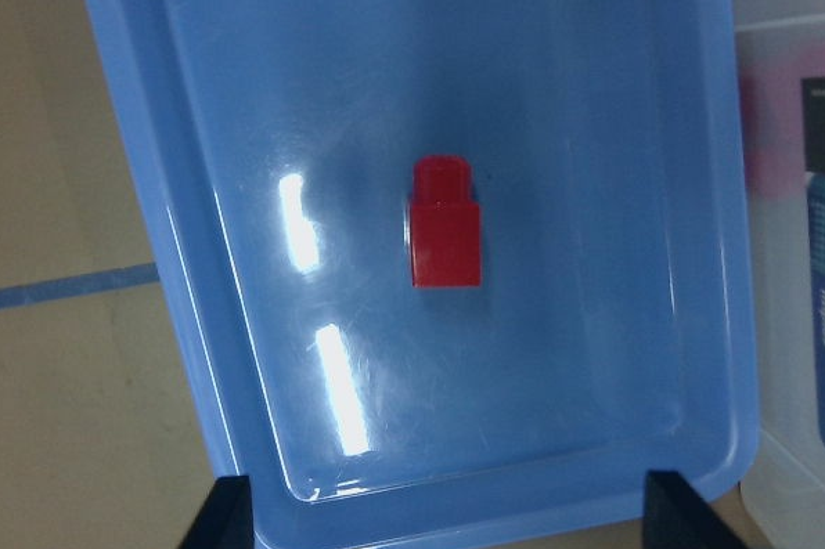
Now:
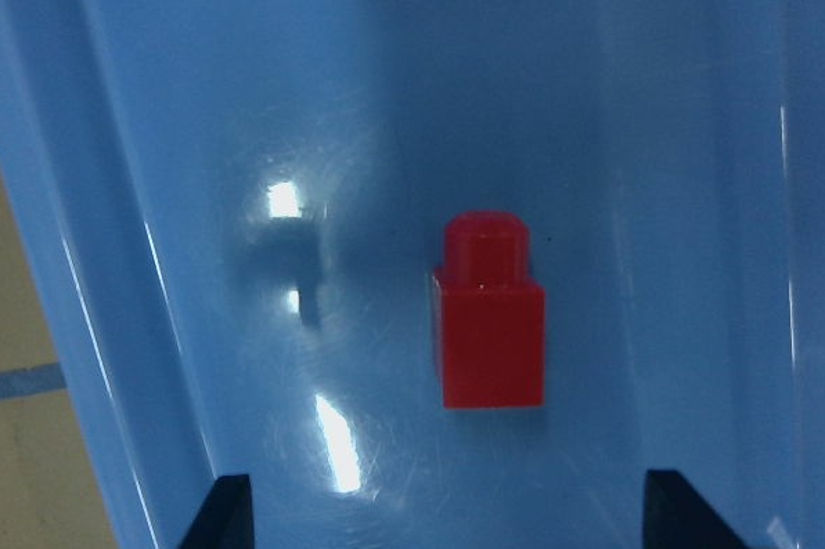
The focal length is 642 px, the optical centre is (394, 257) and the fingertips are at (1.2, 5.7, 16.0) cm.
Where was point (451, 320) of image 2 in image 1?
[416, 225]
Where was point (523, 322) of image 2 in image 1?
[466, 227]
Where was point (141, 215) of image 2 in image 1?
[205, 159]
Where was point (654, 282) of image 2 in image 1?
[563, 209]
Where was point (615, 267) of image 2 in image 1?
[536, 197]
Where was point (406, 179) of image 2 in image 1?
[388, 133]
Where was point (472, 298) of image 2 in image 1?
[431, 210]
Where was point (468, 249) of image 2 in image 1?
[429, 178]
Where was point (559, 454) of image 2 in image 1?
[501, 332]
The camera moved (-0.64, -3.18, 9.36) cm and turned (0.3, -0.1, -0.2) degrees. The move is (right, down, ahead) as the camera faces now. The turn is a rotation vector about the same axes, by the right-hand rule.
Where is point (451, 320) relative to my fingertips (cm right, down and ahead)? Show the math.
Match in image 1: (416, 225)
Lens distortion: small
Without the rotation = (416, 225) rotated by (-0.3, 0.1, 0.2) degrees = (417, 228)
Parallax in y = 228 - 320 = -92 px
Pixels from centre = 228 - 257 = -29 px
Depth = (focal length * move down - pixels from centre * move ahead) / parallax = (642 * (-3.18) - (-29) * 9.36) / (-92) = (-2041.56 - (-271.44)) / (-92) = -1770.12 / (-92) = 19.2 cm
Right of the camera = (x - centre x) * depth / focal length = (451 - 394) * 19.2 / 642 = 1.7 cm
Down from the camera = (y - centre y) * depth / focal length = (320 - 257) * 19.2 / 642 = 1.9 cm
Offset = (right, down, depth) - fingertips = (1.7, 1.9, 19.2) - (1.2, 5.7, 16.0) = (0.5, -3.8, 3.2) cm
If I closed now, would that point be between the fingertips? no
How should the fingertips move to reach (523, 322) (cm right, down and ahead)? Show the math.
Match in image 1: (466, 227)
Lens distortion: small
Without the rotation = (466, 227) rotated by (-0.3, 0.1, 0.2) degrees = (467, 231)
Parallax in y = 231 - 322 = -91 px
Pixels from centre = 231 - 257 = -26 px
Depth = (focal length * move down - pixels from centre * move ahead) / parallax = (642 * (-3.18) - (-26) * 9.36) / (-91) = (-2041.56 - (-243.36)) / (-91) = -1798.2 / (-91) = 19.8 cm
Right of the camera = (x - centre x) * depth / focal length = (523 - 394) * 19.8 / 642 = 4.0 cm
Down from the camera = (y - centre y) * depth / focal length = (322 - 257) * 19.8 / 642 = 2.0 cm
Offset = (right, down, depth) - fingertips = (4.0, 2.0, 19.8) - (1.2, 5.7, 16.0) = (2.8, -3.7, 3.8) cm
If I closed now, would that point be between the fingertips? no
